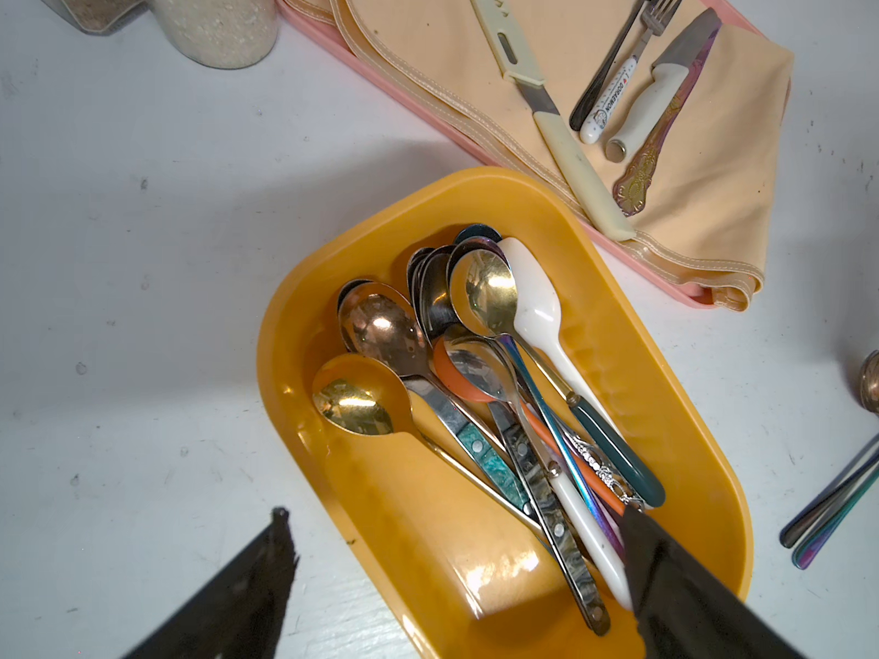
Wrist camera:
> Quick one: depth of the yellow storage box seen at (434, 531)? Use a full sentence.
The distance between the lens and the yellow storage box seen at (434, 531) is 8.2 inches.
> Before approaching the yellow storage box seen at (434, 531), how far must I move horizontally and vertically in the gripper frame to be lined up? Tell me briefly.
Shift 0.5 inches left and 4.1 inches down.
